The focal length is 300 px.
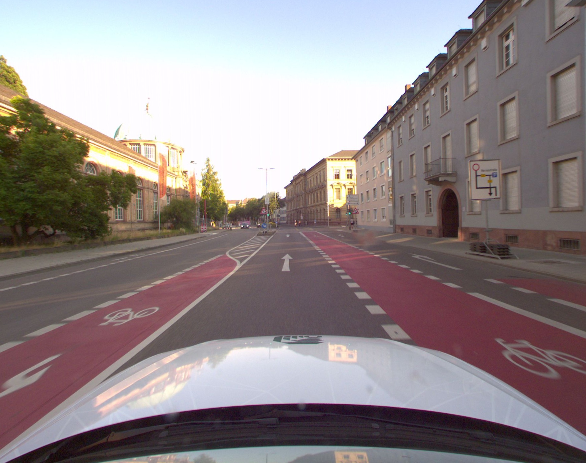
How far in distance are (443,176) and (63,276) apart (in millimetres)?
19981

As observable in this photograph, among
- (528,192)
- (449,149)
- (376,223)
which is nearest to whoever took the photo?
(528,192)

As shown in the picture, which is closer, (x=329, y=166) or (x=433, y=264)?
(x=433, y=264)

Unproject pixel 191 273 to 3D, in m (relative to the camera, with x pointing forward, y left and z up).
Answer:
(8.97, 3.04, -1.22)

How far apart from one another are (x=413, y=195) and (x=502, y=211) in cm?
1133

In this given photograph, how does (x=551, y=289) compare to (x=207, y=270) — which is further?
(x=207, y=270)

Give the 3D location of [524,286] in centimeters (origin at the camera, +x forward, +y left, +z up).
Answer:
(663, -514, -121)

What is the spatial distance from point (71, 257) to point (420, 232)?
930 inches

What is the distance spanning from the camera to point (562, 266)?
8780 mm

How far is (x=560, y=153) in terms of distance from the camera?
11.5 meters

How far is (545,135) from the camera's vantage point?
12.2 meters

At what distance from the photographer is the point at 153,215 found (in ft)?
143

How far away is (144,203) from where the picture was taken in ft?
133

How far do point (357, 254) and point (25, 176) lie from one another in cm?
1740

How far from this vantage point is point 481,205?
54.2 ft

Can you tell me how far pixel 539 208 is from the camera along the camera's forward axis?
12.6m

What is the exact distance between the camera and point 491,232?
51.9 feet

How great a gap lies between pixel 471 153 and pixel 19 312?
66.2 feet

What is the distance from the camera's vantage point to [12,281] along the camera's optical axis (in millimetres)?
9222

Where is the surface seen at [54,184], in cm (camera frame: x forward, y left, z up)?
(1447, 1160, 225)

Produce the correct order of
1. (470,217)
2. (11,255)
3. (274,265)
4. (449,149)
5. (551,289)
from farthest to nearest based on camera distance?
1. (449,149)
2. (470,217)
3. (11,255)
4. (274,265)
5. (551,289)

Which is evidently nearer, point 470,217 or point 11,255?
point 11,255

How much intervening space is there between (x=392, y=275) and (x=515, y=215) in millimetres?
10027
